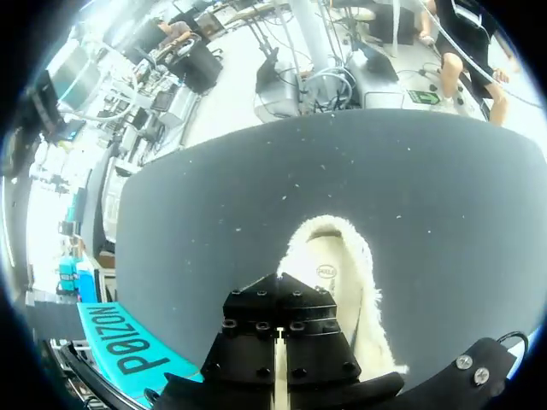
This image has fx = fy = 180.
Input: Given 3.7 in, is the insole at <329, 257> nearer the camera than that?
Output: no
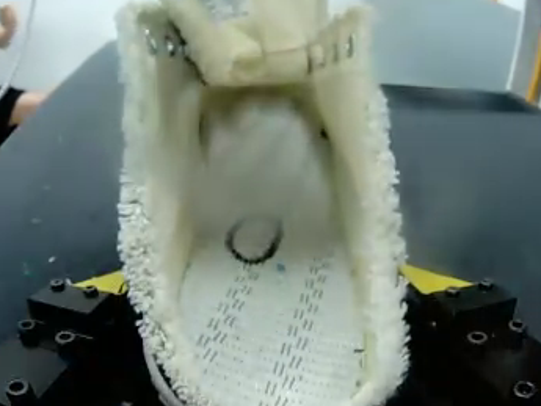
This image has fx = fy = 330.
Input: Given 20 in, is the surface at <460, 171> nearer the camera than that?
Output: yes
